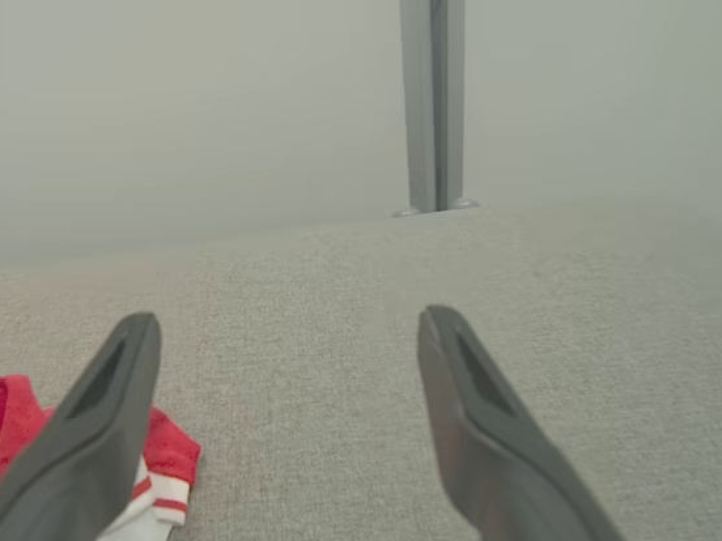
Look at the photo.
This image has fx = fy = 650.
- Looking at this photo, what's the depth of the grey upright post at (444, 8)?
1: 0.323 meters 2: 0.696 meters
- 2: 0.696 meters
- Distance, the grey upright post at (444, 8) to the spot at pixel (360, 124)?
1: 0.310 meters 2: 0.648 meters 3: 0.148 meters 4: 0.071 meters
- 3: 0.148 meters
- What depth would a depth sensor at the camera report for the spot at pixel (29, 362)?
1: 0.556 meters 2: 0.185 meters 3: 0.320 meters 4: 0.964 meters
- 3: 0.320 meters
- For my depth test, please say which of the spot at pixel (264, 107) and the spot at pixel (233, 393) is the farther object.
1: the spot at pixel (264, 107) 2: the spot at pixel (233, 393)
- 1: the spot at pixel (264, 107)
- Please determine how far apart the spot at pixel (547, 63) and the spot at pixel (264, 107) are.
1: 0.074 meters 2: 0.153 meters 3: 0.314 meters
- 3: 0.314 meters
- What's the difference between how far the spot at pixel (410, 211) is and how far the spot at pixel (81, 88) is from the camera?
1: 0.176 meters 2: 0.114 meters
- 2: 0.114 meters
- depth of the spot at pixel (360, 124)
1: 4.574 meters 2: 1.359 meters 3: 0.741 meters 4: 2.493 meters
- 3: 0.741 meters
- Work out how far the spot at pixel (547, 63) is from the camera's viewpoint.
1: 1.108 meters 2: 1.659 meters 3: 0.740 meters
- 3: 0.740 meters
